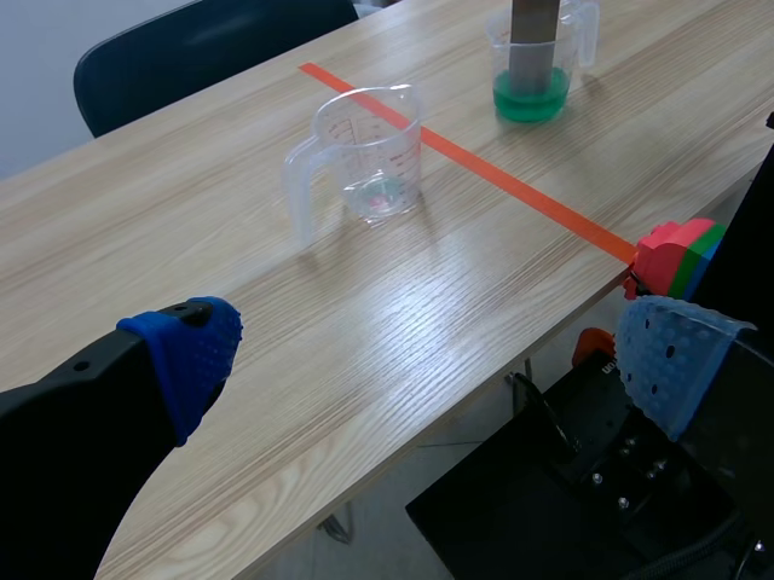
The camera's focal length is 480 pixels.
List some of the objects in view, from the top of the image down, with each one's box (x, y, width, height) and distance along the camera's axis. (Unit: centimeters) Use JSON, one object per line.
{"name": "dark chair", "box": [74, 0, 283, 137], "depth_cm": 65.0}
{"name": "measuring cup with green liquid", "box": [487, 0, 112, 123], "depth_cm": 45.8}
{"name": "orange tape strip", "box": [300, 63, 336, 202], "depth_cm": 37.1}
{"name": "clear plastic measuring cup", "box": [283, 85, 138, 161], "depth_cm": 38.1}

